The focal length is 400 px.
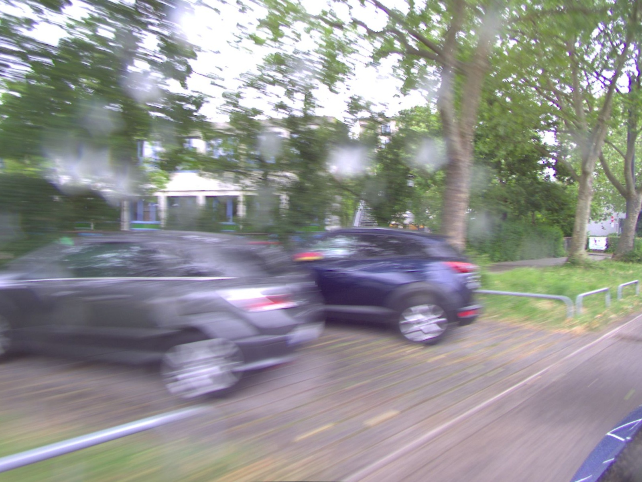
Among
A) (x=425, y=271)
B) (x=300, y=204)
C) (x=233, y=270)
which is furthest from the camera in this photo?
(x=300, y=204)

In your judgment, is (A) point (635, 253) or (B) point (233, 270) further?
(A) point (635, 253)

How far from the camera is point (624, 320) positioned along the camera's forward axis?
7.69 meters

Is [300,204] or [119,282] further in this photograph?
[300,204]

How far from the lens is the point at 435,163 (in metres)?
13.5

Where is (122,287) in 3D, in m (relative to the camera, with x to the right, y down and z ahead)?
(-1.81, 0.41, 3.54)

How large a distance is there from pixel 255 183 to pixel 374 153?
21.6ft

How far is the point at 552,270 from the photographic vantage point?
15.3 meters

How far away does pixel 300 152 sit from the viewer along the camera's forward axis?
37.8ft

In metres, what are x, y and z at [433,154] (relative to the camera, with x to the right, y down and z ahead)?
(4.08, -3.05, 14.69)

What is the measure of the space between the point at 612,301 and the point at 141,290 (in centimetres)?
962

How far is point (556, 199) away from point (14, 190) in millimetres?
24095

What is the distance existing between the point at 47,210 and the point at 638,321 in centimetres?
1116

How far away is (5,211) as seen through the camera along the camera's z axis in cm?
663

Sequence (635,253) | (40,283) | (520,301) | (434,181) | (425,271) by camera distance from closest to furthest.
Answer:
(40,283) → (425,271) → (520,301) → (434,181) → (635,253)

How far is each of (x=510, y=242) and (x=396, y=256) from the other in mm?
17775

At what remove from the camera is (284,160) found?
36.5 ft

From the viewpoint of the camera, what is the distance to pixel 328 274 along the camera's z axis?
5.70 metres

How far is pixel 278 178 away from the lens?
11740mm

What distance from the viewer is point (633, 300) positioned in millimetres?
9565

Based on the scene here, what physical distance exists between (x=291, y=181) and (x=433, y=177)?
7052mm

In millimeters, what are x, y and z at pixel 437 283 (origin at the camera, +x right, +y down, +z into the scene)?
(1534, 542, 5371)

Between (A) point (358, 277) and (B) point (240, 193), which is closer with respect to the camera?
(A) point (358, 277)
